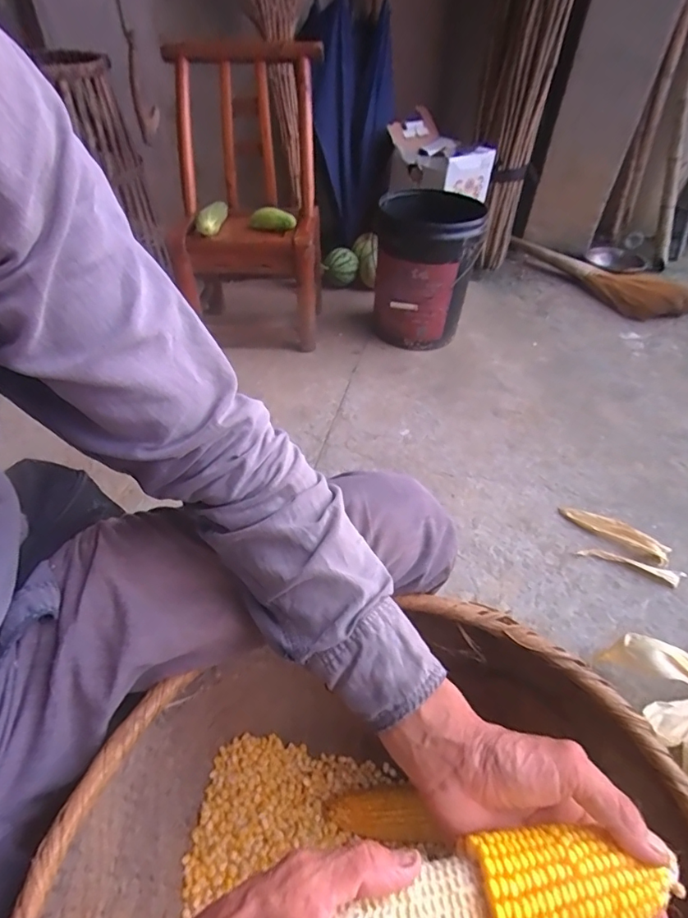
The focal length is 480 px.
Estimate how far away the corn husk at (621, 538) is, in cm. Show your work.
Edges: (559, 508), (668, 559)
Physical size ≈ 24.7 cm
Apparent size = √((668 − 559)² + (559 − 508)²) = 120 px
Distance from the camera = focal length × physical size / apparent size = 480 × 24.7 / 120 = 98.8 cm
